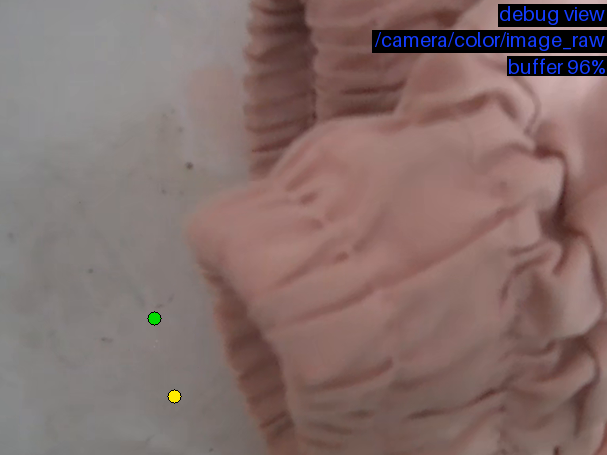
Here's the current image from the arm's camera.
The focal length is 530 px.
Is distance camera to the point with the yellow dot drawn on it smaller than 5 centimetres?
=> no
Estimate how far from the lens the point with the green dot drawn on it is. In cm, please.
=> ~10.3 centimetres
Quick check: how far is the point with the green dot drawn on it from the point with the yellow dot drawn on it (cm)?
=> ~1.4 centimetres
